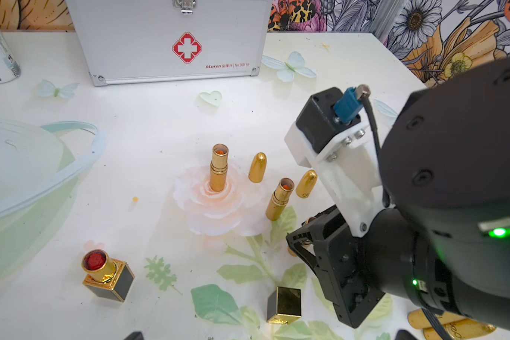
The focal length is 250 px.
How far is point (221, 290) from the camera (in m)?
0.252
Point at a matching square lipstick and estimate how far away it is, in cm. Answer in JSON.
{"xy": [108, 275], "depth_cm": 19.3}
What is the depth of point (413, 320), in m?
0.278
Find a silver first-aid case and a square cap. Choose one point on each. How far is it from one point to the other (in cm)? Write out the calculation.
Silver first-aid case: pixel (169, 34), depth: about 33.8 cm
Square cap: pixel (284, 305), depth: about 22.3 cm
Difference across the image: about 33.2 cm
Depth difference = 33.8 - 22.3 = 11.5 cm
Straight-line distance = sqrt(difference across the image^2 + depth difference^2) = sqrt(33.2^2 + 11.5^2) = 35.1 cm
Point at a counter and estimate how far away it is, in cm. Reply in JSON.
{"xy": [19, 337], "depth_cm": 19.7}
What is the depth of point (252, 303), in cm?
25.3
